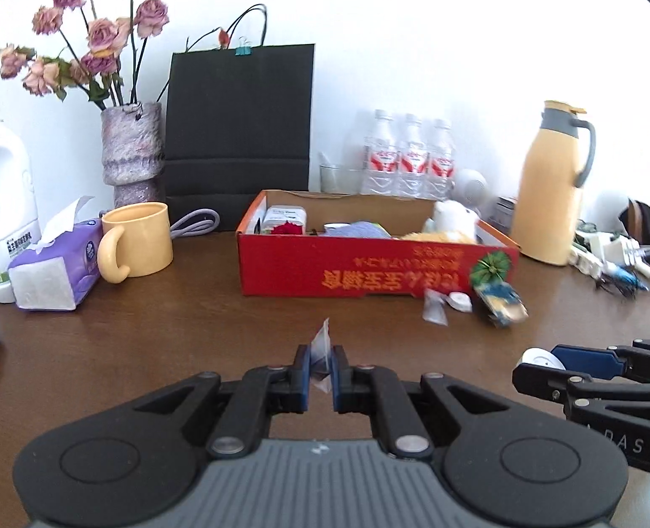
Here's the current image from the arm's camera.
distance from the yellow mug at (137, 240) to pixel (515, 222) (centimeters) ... 64.8
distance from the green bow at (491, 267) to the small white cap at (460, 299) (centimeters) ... 5.7
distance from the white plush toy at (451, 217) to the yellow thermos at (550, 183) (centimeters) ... 27.3
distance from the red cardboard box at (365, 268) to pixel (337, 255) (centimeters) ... 3.4
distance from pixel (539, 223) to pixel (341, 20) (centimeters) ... 55.3
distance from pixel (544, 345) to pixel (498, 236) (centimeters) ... 16.6
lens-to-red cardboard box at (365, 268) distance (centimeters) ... 32.8
